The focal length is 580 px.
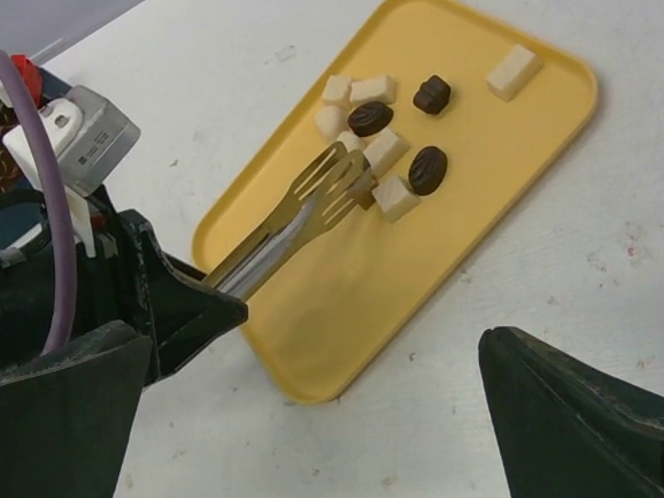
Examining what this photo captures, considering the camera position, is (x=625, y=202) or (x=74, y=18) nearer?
(x=625, y=202)

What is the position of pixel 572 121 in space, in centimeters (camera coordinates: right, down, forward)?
(15.8, -8.4, 38.5)

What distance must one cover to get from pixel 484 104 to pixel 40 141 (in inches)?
11.97

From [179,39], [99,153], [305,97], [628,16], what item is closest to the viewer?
[99,153]

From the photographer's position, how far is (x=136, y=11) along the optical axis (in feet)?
2.50

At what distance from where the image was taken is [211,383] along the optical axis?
1.563ft

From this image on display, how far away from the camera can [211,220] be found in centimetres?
53.3

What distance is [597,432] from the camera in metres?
0.09

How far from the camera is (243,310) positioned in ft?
1.23

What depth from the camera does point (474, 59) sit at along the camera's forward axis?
1.454ft

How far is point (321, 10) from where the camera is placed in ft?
1.85

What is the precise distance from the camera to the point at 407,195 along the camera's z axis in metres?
0.42

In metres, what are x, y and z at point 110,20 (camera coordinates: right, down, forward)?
(-0.314, -0.323, 0.821)

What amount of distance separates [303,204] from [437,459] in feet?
0.62

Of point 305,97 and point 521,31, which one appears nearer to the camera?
point 521,31

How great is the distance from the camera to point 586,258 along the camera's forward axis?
35.3 centimetres

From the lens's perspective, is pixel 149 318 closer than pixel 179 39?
Yes

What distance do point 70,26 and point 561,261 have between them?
80.4 cm

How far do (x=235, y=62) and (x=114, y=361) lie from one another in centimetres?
53.1

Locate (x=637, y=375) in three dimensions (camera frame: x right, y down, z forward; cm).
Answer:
(16.7, 6.9, 31.7)

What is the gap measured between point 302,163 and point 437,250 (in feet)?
0.52

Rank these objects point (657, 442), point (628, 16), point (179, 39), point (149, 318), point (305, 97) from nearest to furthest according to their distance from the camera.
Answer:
point (657, 442)
point (149, 318)
point (628, 16)
point (305, 97)
point (179, 39)
